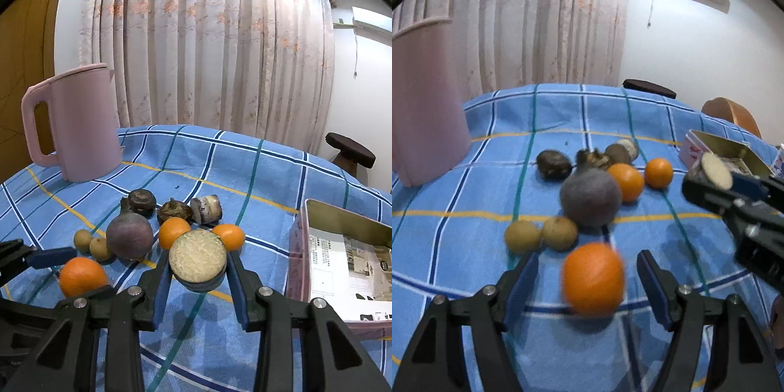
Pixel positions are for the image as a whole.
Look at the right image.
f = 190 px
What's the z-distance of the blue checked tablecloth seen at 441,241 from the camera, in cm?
12.3cm.
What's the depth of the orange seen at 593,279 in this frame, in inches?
3.4in.
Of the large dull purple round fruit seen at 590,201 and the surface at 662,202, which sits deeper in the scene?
The surface at 662,202.
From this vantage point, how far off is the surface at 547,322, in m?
0.098m.
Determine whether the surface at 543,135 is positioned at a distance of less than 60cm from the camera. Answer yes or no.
Yes.
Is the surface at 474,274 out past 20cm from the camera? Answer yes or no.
No.
